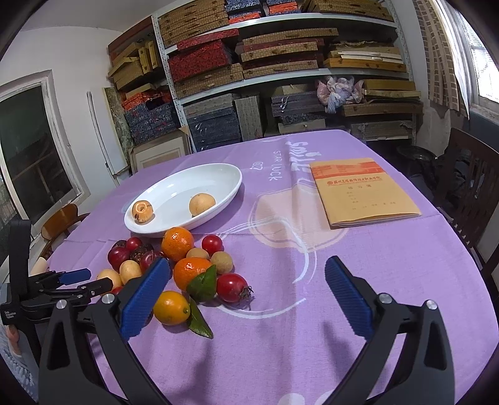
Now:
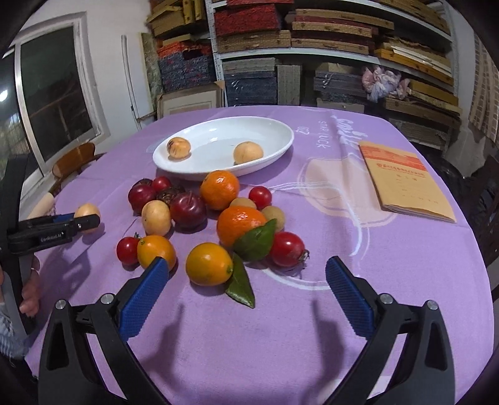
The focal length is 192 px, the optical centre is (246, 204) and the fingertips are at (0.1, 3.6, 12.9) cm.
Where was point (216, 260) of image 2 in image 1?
[173, 304]
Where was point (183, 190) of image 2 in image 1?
[151, 248]
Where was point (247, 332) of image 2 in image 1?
[209, 358]
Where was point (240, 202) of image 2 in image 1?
[192, 253]
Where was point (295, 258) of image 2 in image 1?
[237, 294]
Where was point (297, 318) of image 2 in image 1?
[248, 344]
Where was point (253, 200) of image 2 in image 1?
[205, 249]
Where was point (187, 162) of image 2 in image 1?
[153, 222]
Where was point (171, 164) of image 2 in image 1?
[139, 226]
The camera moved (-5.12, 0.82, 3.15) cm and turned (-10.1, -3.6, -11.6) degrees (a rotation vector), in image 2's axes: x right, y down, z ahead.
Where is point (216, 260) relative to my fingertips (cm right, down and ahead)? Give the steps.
Same point in image 1: (173, 304)
Lens distortion: too large to triangulate
Depth ≈ 14.2 cm
Right of the camera ≈ -2.3 cm
Down from the camera ≈ 4.3 cm
From the fingertips = (right, down, depth) - fingertips = (-2.3, 4.3, 14.2) - (0.1, 3.6, 12.9) = (-2.4, 0.7, 1.3) cm
Is that point where the fingertips would close? maybe
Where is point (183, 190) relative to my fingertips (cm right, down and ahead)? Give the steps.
Same point in image 1: (151, 248)
Lens distortion: too large to triangulate
Depth ≈ 24.1 cm
Right of the camera ≈ -8.3 cm
Down from the camera ≈ -1.9 cm
From the fingertips = (right, down, depth) - fingertips = (-8.3, -1.9, 24.1) - (0.1, 3.6, 12.9) = (-8.4, -5.5, 11.2) cm
Is that point where the fingertips would close? no
